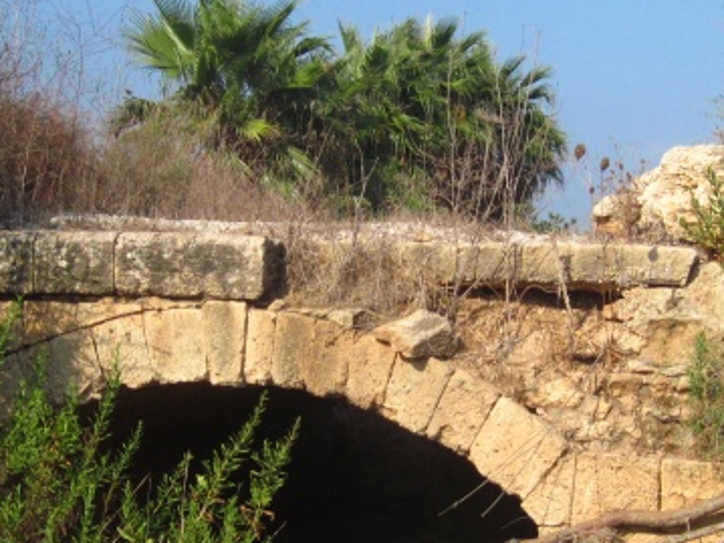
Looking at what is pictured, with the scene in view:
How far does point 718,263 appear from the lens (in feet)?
20.8

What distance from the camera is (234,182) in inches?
330

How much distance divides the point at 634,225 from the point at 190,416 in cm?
275

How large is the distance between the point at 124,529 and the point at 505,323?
1.96 meters

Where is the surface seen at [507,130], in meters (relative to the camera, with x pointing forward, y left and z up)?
(7.42, -0.79, 0.77)

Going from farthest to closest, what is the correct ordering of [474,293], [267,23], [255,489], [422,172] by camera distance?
[267,23], [422,172], [474,293], [255,489]

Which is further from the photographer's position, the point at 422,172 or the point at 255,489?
the point at 422,172

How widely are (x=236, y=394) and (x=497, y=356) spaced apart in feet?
7.03

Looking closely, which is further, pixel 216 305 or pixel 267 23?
pixel 267 23

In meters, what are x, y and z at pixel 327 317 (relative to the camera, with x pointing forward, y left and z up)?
(6.04, 0.15, -0.21)

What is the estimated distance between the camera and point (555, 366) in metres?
6.12

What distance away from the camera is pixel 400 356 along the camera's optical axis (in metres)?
5.96

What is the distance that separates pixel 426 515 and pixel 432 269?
11.4ft

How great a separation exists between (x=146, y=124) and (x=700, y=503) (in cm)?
479

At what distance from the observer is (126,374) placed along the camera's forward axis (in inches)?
241

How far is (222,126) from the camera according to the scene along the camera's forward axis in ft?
39.1

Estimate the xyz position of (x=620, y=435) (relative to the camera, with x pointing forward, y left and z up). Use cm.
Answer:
(588, -112, -71)

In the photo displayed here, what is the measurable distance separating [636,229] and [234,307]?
210cm

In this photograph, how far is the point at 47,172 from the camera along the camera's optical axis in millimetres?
7280

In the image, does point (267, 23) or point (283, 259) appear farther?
point (267, 23)

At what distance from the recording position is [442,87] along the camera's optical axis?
43.5 ft

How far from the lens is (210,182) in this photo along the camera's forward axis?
8121mm

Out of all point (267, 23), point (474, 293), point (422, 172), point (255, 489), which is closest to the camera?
point (255, 489)
